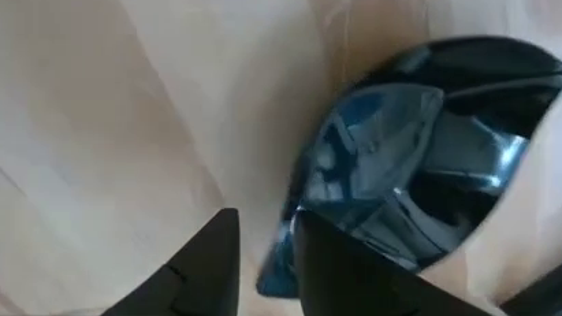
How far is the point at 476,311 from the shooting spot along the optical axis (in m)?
0.065

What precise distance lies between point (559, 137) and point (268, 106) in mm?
138

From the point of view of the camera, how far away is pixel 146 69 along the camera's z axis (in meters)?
0.105

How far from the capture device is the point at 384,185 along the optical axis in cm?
13.8

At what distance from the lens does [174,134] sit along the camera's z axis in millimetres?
116

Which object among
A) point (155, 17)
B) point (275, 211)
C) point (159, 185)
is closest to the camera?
point (155, 17)

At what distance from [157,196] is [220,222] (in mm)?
35

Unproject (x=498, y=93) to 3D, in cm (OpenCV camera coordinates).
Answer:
(6.1, -1.8, 13.4)

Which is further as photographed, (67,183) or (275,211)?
(275,211)

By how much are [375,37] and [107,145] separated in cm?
8.0

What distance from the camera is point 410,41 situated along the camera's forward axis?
138 mm

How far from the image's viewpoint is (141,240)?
12.8cm

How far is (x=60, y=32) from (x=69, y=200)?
1.73 inches

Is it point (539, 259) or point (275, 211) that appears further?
point (539, 259)

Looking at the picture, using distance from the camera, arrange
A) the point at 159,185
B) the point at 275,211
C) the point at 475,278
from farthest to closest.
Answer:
the point at 475,278 > the point at 275,211 > the point at 159,185

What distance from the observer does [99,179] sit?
11.2 cm

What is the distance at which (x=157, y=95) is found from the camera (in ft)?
0.358

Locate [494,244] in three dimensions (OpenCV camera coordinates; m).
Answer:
(0.096, 0.039, 0.217)

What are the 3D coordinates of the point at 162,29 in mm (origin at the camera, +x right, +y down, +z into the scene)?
(-28, -30, 102)

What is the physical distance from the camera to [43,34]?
0.090 meters

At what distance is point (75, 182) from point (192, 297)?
0.063m

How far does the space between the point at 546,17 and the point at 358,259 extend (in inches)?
4.96

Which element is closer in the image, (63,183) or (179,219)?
(63,183)
